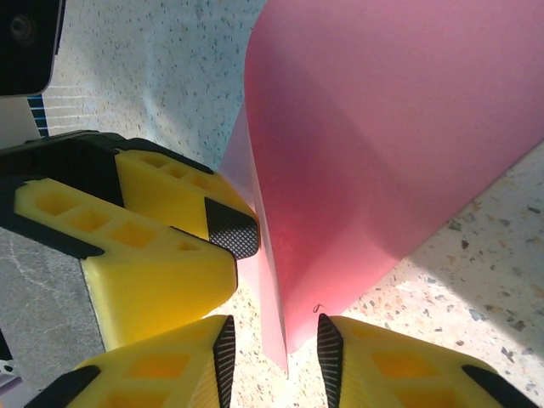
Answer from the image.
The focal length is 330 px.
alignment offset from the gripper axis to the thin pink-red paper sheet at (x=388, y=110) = Right by 3.3 centimetres, up by 5.4 centimetres
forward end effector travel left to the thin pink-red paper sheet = 3.4 centimetres
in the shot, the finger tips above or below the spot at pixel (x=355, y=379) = Above
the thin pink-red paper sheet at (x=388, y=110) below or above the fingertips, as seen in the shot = Above
